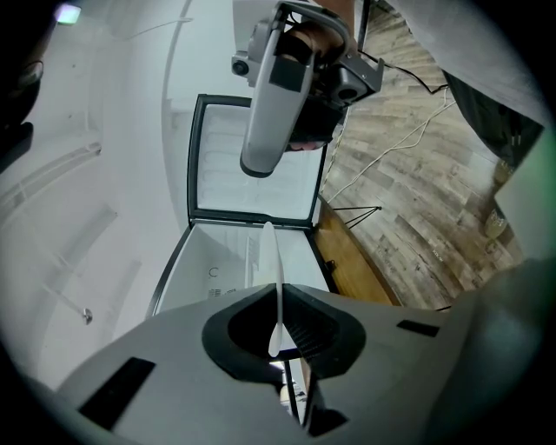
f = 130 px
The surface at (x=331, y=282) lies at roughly 421 millimeters from the camera.
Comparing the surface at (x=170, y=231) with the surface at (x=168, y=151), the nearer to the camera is the surface at (x=168, y=151).
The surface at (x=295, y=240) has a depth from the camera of 590 millimeters.
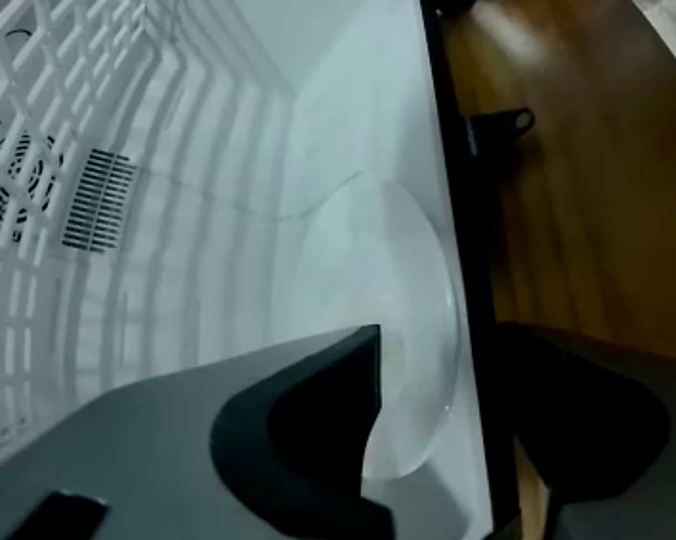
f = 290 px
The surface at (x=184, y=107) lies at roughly 289 millimeters from the camera.
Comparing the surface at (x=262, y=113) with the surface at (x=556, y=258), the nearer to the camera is the surface at (x=556, y=258).
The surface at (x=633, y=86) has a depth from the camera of 84 millimeters.
